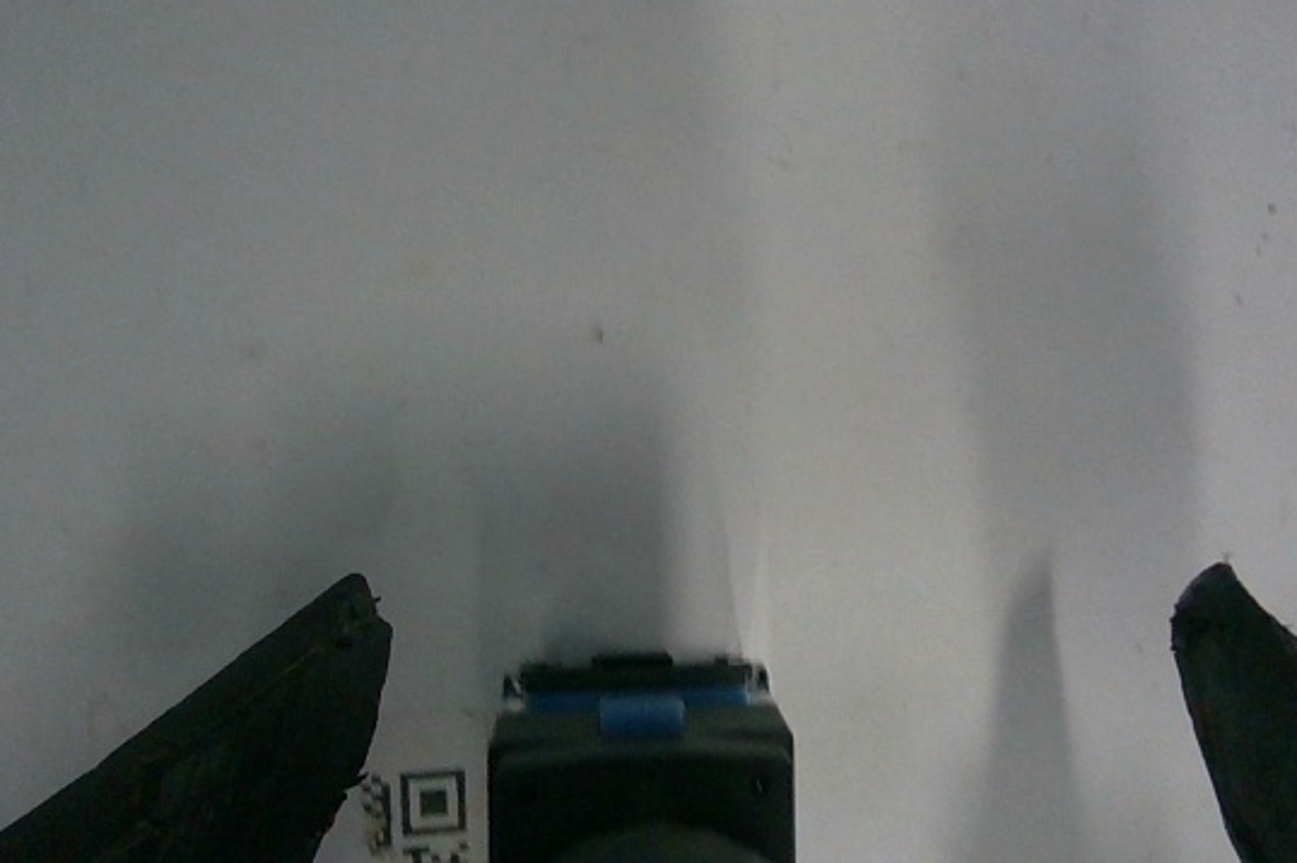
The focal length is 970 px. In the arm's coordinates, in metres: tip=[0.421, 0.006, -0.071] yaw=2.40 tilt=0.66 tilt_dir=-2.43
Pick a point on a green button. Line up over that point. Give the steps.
Green button: at (642, 811)
Where the gripper would land: (748, 593)
Error right in the image ≈ -0.014 m
Error up in the image ≈ -0.018 m
Image right, in the arm's axes = (cos(yaw), sin(yaw)) = (cos(2.40), sin(2.40)) = (-0.737, 0.675)
Image up, in the arm's axes = (-sin(yaw), cos(yaw)) = (-0.675, -0.737)
Move = error right × image right + error up × image up = -0.014 × (-0.737, 0.675) + (-0.018) × (-0.675, -0.737) = (0.022, 0.004) m
Target = tip + move = (0.421, 0.006) + (0.022, 0.004) = (0.443, 0.010) m
Length of the move = √(0.022² + 0.004²) = 0.022 m
Lined up to begin with (within 0.02 m)? 0.022 ≥ 0.02, so no
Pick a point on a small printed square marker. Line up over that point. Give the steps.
Small printed square marker: at (427, 811)
Where the gripper would land: (748, 593)
Error right in the image ≈ -0.039 m
Error up in the image ≈ -0.026 m
Image right, in the arm's axes = (cos(yaw), sin(yaw)) = (cos(2.40), sin(2.40)) = (-0.737, 0.675)
Image up, in the arm's axes = (-sin(yaw), cos(yaw)) = (-0.675, -0.737)
Move = error right × image right + error up × image up = -0.039 × (-0.737, 0.675) + (-0.026) × (-0.675, -0.737) = (0.046, -0.007) m
Target = tip + move = (0.421, 0.006) + (0.046, -0.007) = (0.467, -0.001) m
Length of the move = √(0.046² + (-0.007)²) = 0.047 m
Lined up to begin with (within 0.02 m)? 0.047 ≥ 0.02, so no
